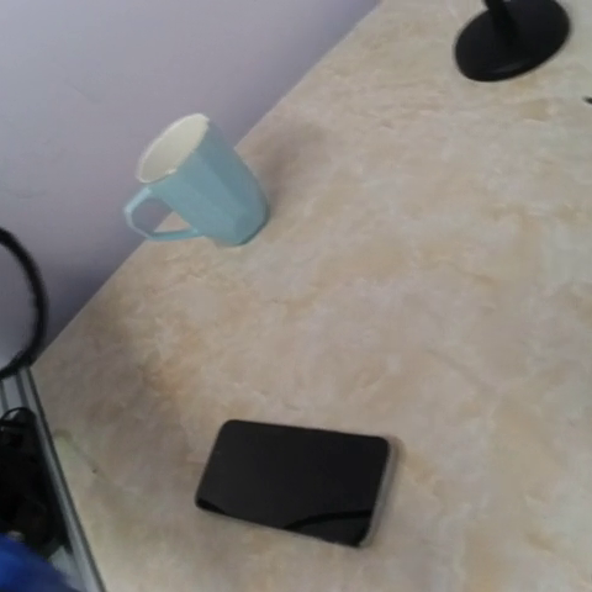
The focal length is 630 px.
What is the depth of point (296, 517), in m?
0.38
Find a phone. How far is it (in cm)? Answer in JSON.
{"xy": [310, 481], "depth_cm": 39.3}
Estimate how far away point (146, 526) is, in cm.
46.2
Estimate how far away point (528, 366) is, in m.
0.36
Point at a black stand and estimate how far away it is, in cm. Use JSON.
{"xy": [513, 37], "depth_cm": 52.6}
